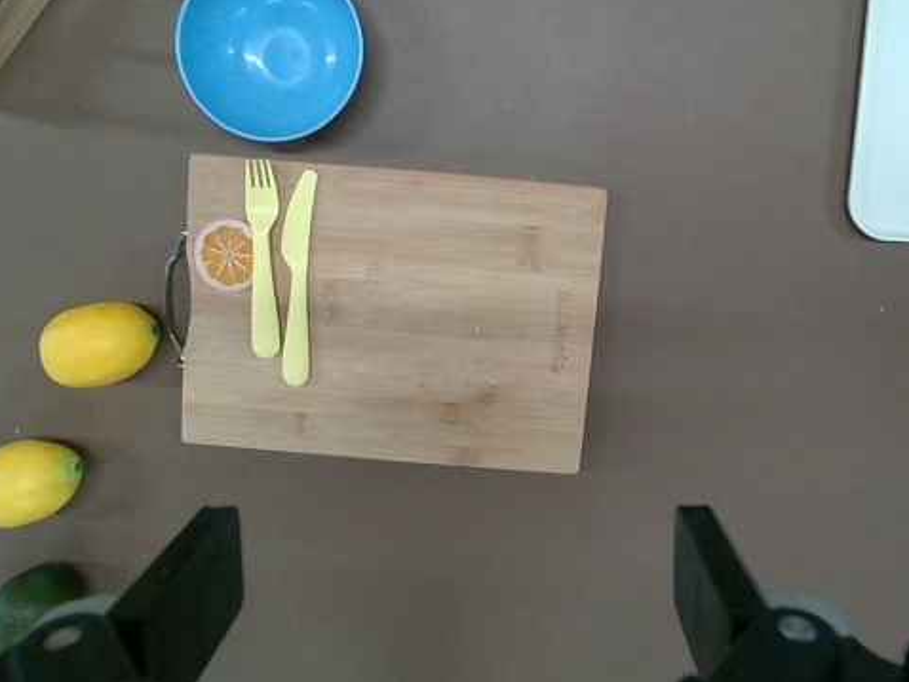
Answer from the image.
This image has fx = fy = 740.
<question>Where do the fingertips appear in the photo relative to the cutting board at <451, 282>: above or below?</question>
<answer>In the photo, the fingertips are below the cutting board at <451, 282>.</answer>
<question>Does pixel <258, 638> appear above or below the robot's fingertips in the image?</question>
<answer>In the image, pixel <258, 638> is below the robot's fingertips.</answer>
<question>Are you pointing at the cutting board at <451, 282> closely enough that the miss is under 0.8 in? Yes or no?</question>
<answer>no</answer>
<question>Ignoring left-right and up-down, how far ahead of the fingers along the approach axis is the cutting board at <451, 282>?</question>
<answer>Moving straight along its axis, the tool tip reaches the level of the cutting board at <451, 282> after 42.6 cm.</answer>
